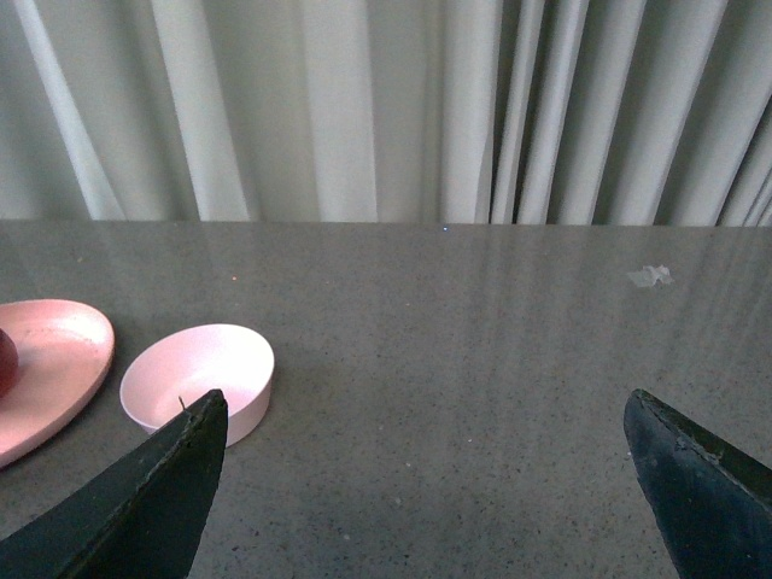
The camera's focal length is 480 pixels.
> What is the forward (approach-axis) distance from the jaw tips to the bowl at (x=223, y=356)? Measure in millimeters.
around 275 mm
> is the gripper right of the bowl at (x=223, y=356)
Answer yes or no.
yes
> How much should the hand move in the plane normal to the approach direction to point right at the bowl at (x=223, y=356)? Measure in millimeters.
left by 157 mm, then down by 198 mm
